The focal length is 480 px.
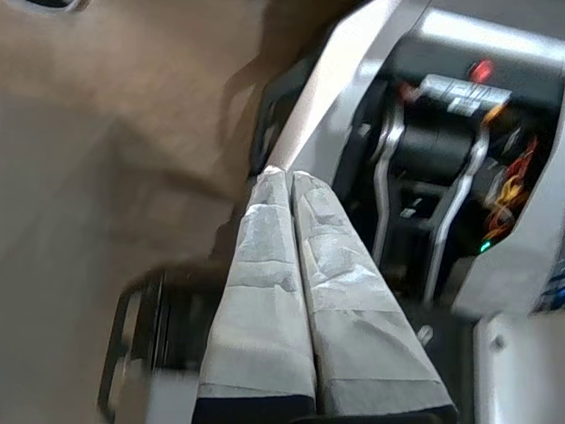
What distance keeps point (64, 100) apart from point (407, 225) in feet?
2.269

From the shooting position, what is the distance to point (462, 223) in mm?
878

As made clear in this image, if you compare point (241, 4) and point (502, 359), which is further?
point (241, 4)

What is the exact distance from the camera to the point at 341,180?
0.800 metres

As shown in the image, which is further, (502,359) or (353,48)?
(353,48)

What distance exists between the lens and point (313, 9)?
87.8 centimetres

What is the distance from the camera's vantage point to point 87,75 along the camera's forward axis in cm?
89.0

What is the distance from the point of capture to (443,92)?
0.720m

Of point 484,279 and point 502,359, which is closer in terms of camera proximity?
point 502,359

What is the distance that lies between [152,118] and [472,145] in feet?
1.947

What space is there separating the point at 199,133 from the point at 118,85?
182 mm

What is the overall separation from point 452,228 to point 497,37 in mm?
326

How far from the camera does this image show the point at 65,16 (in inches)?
33.02

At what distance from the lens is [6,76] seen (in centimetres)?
87.6

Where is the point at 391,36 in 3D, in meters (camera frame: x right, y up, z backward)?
(0.148, 0.243, -0.672)

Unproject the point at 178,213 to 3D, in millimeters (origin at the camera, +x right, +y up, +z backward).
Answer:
(-232, -3, -1040)

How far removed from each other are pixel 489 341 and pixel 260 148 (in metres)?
0.475

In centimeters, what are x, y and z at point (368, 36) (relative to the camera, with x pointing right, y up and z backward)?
(11.7, 24.5, -67.4)

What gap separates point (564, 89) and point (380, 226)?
0.334 m

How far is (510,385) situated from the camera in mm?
379

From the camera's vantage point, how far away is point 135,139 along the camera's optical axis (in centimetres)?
95.7
